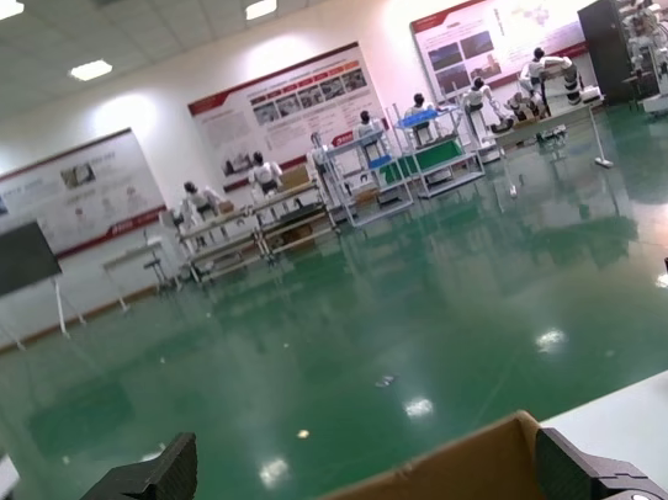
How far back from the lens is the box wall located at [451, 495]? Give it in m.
Roughly 0.39 m

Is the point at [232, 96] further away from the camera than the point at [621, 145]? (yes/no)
Yes

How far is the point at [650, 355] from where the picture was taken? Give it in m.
Roughly 1.78 m

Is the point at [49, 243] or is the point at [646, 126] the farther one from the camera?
The point at [49, 243]

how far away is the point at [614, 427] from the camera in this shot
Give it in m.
Roughly 0.54 m

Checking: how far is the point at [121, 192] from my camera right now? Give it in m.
Roughly 6.64 m

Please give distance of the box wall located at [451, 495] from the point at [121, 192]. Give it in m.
Roughly 7.00 m

